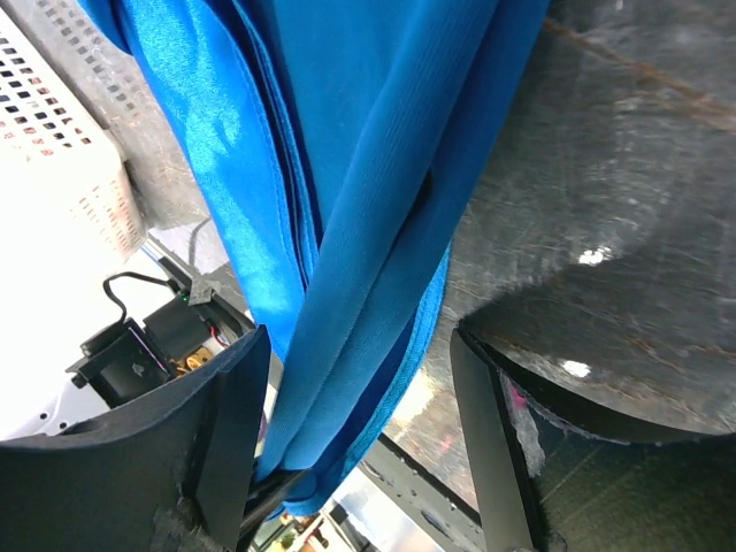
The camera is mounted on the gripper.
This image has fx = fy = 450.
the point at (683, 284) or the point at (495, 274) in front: point at (683, 284)
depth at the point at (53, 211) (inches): 14
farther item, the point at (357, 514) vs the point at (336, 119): point at (357, 514)
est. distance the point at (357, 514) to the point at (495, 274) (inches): 26
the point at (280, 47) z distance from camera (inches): 5
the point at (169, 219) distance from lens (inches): 16
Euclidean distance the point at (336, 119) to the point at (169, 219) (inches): 13
